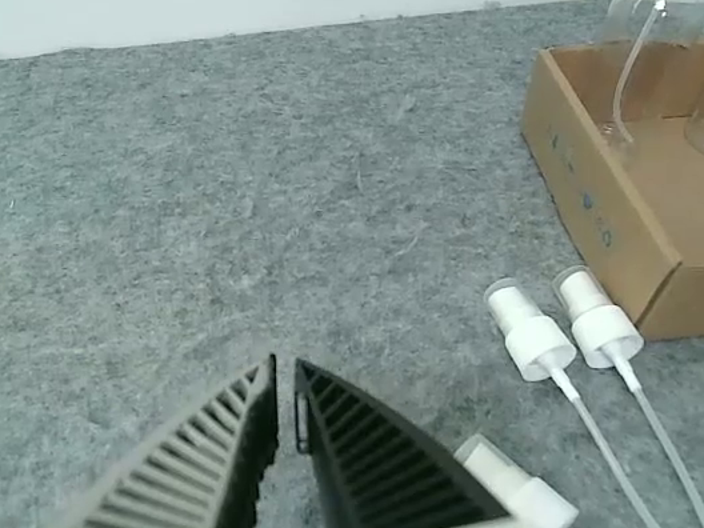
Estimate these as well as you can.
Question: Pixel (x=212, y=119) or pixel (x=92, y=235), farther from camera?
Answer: pixel (x=212, y=119)

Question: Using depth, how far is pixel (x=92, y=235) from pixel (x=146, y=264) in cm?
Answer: 3.7

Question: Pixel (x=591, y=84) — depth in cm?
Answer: 34.3

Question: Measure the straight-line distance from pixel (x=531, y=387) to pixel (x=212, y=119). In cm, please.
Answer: 24.4

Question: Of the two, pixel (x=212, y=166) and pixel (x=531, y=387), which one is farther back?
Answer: pixel (x=212, y=166)

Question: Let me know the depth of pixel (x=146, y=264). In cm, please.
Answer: 29.7

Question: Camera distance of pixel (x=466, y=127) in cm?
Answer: 37.0

